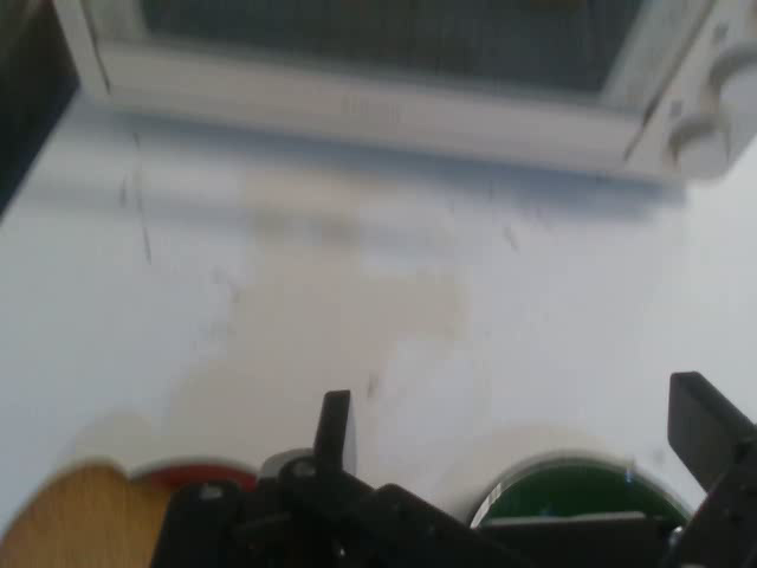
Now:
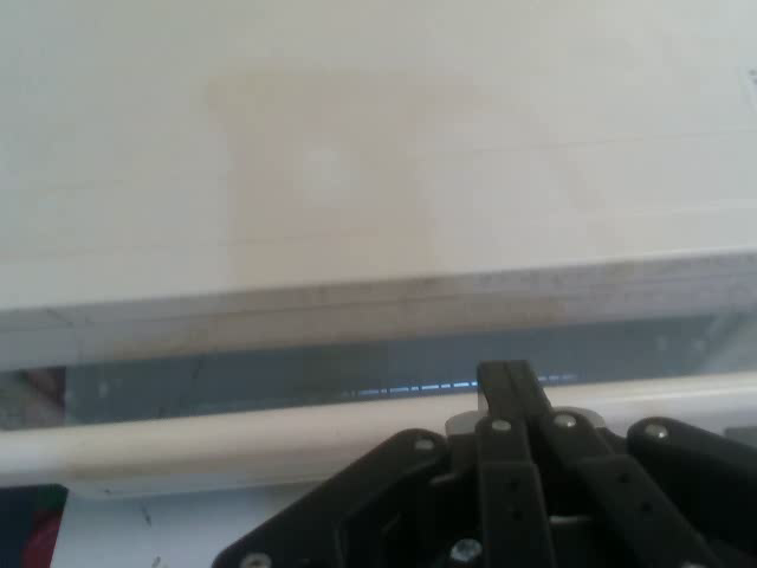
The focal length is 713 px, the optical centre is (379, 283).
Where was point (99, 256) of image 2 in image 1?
out of view
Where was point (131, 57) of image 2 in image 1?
out of view
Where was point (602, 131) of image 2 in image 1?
out of view
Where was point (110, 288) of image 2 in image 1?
out of view
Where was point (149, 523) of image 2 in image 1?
[141, 141]
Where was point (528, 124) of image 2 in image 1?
out of view
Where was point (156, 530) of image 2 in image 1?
[146, 147]
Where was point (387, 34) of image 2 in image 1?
out of view
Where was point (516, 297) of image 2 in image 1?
out of view
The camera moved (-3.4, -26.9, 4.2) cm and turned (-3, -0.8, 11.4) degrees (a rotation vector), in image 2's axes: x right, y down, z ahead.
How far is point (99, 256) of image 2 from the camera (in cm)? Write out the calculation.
Same point in image 1: out of view, so can't triangulate
Estimated depth: about 26.7 cm
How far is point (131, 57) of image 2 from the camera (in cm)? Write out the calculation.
Same point in image 1: out of view, so can't triangulate
Estimated depth: about 31.0 cm
